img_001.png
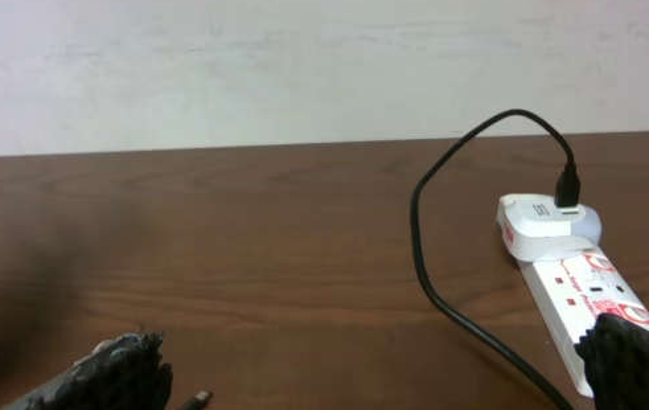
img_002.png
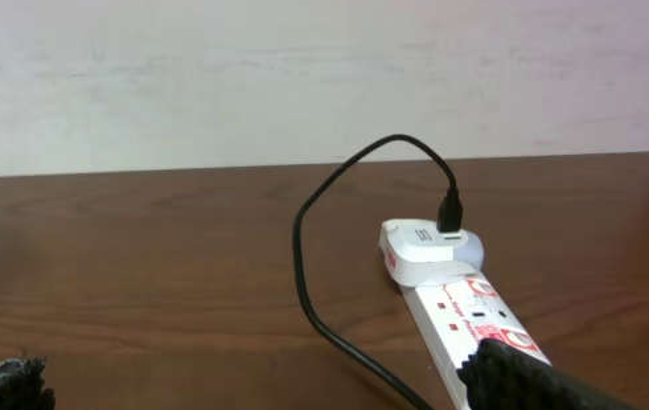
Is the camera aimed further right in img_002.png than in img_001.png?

yes

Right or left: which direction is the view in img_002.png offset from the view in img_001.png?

right

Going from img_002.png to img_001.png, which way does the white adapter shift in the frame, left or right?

right

